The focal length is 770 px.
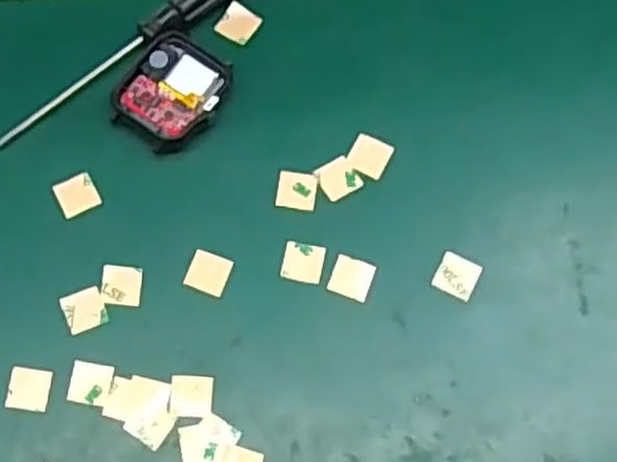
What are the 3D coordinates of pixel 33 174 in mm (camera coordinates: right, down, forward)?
(-112, -23, 307)

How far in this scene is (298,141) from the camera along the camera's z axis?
12.72 inches

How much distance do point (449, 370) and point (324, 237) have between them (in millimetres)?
70

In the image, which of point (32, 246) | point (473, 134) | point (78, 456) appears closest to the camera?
point (78, 456)

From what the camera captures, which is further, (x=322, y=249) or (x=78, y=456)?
(x=322, y=249)

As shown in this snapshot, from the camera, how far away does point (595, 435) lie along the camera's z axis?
0.962 ft

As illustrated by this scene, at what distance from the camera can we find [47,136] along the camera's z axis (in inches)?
12.30

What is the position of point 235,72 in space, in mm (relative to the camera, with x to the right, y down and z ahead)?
(-32, -66, 332)

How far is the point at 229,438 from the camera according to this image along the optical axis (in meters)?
0.278

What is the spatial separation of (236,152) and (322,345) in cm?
8.7

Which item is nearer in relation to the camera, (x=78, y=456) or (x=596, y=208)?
(x=78, y=456)

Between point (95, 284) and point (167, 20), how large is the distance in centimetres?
11.4

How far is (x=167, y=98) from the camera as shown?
31.5 cm

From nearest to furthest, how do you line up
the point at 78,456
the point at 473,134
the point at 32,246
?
the point at 78,456 → the point at 32,246 → the point at 473,134

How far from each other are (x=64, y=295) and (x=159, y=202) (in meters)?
0.053

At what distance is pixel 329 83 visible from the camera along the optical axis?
333mm

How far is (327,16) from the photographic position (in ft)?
1.120

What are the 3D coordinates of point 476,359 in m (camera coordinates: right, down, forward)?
(0.063, 0.049, 0.300)

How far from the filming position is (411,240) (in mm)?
312

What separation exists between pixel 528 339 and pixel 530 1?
0.472 feet

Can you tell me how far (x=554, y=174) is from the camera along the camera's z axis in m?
0.328

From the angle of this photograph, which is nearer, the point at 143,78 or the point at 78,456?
the point at 78,456

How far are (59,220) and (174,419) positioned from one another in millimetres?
92
